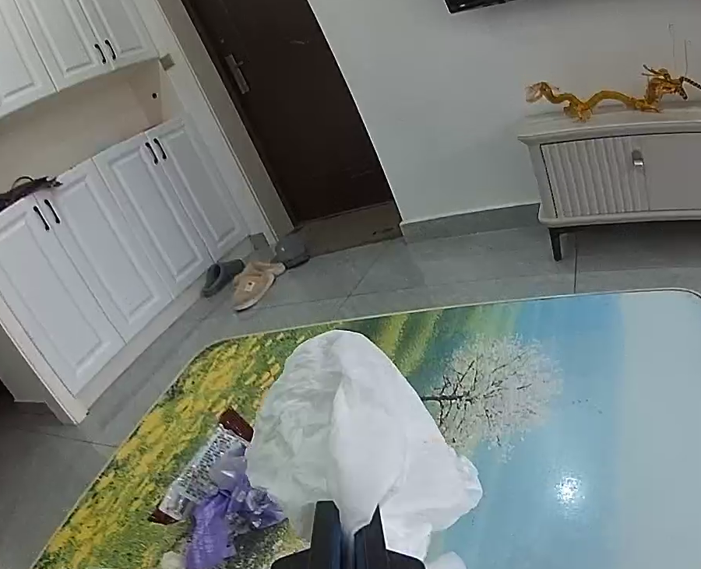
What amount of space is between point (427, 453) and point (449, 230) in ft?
5.94

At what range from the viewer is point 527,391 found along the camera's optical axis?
1.055 feet

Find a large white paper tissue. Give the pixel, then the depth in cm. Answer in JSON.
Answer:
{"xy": [360, 428], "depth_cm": 13.0}

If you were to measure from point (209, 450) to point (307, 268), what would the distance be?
6.165 ft

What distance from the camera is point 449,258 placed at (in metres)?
1.73

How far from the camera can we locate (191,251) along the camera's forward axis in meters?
2.48

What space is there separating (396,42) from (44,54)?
1.66 meters

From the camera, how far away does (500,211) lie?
1.74 meters

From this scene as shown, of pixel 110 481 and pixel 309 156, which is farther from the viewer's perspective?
pixel 309 156

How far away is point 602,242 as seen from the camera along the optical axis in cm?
143.3

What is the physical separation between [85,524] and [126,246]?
6.513ft

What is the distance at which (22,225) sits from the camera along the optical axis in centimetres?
168.3

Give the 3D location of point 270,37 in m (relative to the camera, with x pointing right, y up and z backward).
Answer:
(-0.420, 1.395, -2.388)

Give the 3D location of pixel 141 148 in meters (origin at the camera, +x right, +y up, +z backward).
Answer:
(-1.063, 0.759, -2.276)

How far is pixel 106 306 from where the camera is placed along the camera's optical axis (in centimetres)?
200.1

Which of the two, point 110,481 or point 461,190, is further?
point 461,190

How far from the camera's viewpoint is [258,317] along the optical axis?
1.93 metres

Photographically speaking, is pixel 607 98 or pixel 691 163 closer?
pixel 691 163
